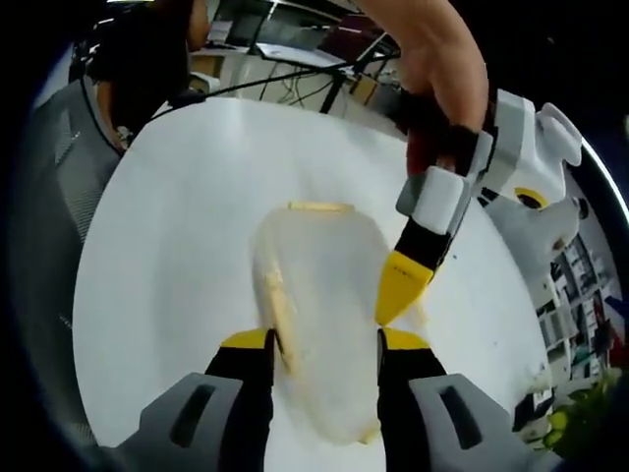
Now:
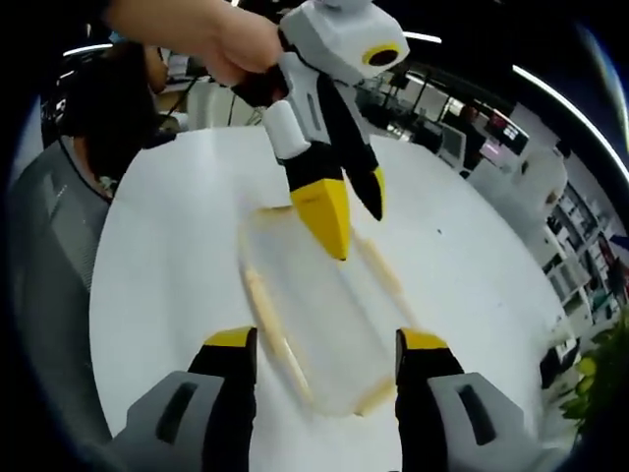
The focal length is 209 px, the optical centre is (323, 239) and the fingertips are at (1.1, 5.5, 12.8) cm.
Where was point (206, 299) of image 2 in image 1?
[211, 290]
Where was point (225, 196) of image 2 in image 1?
[250, 177]
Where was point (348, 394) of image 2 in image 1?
[352, 420]
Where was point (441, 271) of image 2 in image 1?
[452, 300]
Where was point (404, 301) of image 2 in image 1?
[425, 332]
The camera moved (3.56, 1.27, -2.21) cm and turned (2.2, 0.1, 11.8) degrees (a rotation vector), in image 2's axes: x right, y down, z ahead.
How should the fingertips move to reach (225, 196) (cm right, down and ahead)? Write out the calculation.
Same point in image 1: (250, 177)
Lens distortion: too large to triangulate
Depth ≈ 29.0 cm
Right of the camera ≈ -14.9 cm
Down from the camera ≈ -6.6 cm
Offset = (right, down, depth) - fingertips = (-14.9, -6.6, 29.0) - (1.1, 5.5, 12.8) = (-16.0, -12.1, 16.2) cm
Between the fingers? no
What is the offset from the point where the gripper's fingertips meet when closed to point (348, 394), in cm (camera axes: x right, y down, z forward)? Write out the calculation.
Same point in image 1: (352, 420)
Lens distortion: too large to triangulate
Depth ≈ 15.5 cm
Right of the camera ≈ 2.4 cm
Down from the camera ≈ 14.6 cm
Offset = (right, down, depth) - fingertips = (2.4, 14.6, 15.5) - (1.1, 5.5, 12.8) = (1.3, 9.1, 2.7) cm
Between the fingers? no
